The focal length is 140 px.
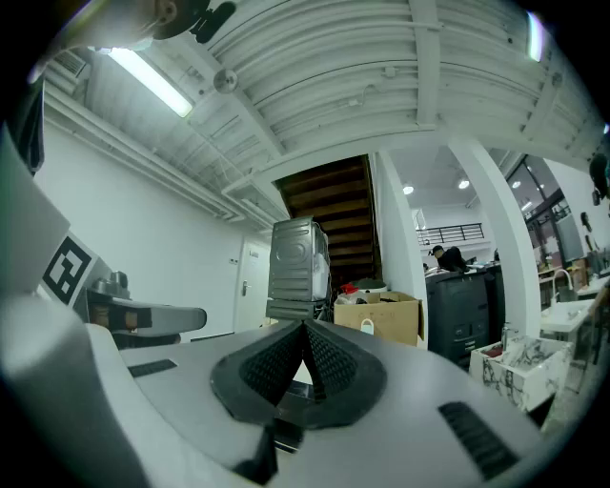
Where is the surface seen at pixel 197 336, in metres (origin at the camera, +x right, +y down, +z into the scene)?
(-1.749, 1.473, 1.780)

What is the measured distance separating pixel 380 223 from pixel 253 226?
261.4cm

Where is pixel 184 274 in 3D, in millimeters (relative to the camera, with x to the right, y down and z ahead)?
(-1843, 438, 1791)

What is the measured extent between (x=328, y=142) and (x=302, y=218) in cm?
87.0

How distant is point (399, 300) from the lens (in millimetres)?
1048

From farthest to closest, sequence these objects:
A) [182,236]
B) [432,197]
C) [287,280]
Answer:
1. [432,197]
2. [182,236]
3. [287,280]

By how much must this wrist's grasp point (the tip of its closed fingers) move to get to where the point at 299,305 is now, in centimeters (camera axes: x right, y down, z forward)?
(-4.5, 47.1, 111.1)

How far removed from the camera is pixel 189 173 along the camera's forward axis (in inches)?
69.34

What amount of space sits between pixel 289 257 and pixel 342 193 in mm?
1190

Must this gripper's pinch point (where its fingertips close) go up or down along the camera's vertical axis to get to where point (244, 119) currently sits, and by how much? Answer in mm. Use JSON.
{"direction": "up", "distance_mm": 1248}

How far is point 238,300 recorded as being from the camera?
265.0cm

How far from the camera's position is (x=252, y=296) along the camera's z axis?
298.0 cm

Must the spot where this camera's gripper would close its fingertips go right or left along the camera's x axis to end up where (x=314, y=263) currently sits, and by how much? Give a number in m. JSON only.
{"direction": "right", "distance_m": 0.084}

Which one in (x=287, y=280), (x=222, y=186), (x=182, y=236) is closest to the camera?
(x=287, y=280)

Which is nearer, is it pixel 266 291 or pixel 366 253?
pixel 366 253

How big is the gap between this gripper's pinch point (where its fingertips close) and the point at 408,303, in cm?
88.5

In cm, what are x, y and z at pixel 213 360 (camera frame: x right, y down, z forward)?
(-4.1, 5.1, 4.7)

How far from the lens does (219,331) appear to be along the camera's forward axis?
7.093ft

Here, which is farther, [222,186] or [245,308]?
[245,308]

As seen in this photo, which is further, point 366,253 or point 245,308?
point 245,308

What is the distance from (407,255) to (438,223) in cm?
343.1

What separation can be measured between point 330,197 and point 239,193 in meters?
1.49

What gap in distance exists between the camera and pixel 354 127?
1304 millimetres

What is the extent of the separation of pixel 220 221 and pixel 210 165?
1.05 meters

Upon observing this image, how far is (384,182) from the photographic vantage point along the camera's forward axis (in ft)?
4.61

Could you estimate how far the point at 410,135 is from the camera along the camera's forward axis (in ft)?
3.48

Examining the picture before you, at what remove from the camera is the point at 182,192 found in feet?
5.52
